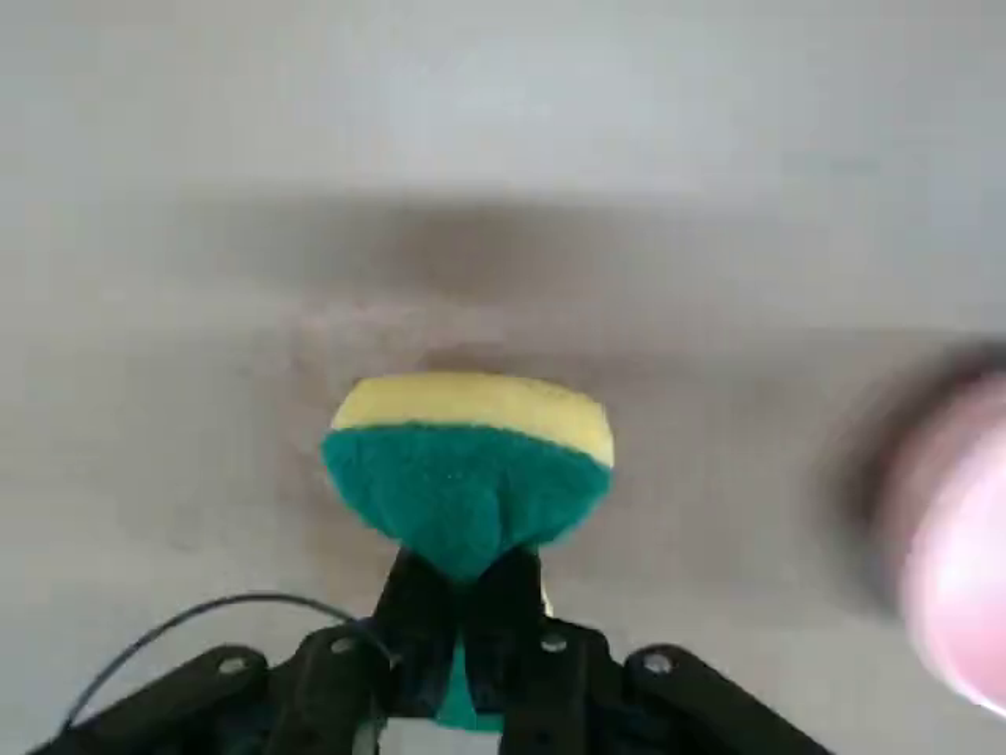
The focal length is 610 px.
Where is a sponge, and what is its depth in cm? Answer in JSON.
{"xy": [469, 464], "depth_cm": 13.5}
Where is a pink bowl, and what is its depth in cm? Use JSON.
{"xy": [945, 494], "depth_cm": 19.4}
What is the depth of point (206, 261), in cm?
21.0
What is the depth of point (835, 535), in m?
0.25
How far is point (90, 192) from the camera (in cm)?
20.3
